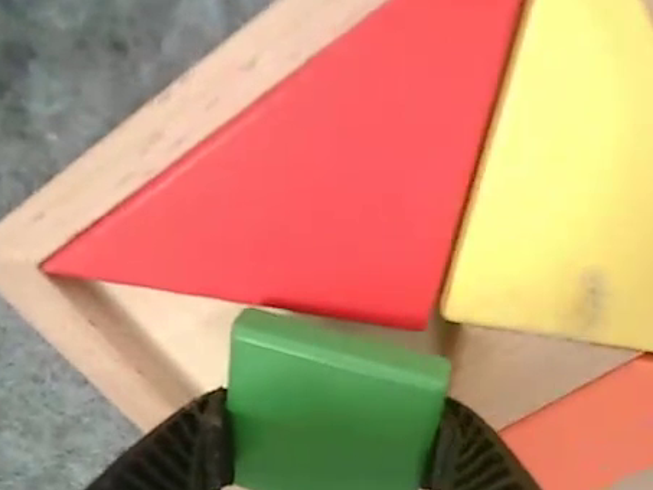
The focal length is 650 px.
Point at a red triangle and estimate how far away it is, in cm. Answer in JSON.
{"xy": [327, 179], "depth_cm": 11.0}
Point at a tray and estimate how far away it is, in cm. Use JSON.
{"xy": [127, 165], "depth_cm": 11.0}
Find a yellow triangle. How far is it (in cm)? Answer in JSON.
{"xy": [601, 195], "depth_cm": 11.0}
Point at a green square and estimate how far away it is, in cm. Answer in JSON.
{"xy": [340, 381], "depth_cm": 10.5}
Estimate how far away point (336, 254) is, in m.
0.116
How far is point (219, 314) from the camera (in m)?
0.127
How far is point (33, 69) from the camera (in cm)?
11.2
